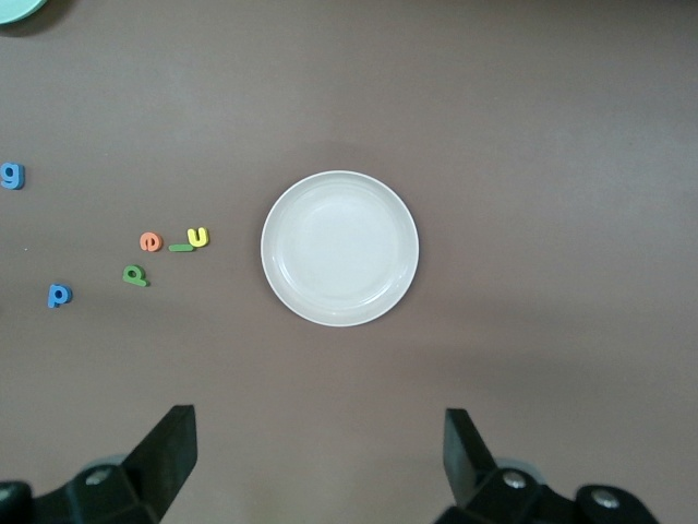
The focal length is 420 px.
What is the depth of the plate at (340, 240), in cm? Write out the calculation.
Real span ≈ 19.9 cm
Opposite edges: (261, 248), (418, 248)
Apparent span = 418 - 261 = 157 px
Distance from the camera = focal length × real span / apparent span = 420 × 19.9 / 157 = 53.2 cm
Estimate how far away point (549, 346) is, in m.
0.575
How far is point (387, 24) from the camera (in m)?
0.508
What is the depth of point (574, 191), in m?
0.538
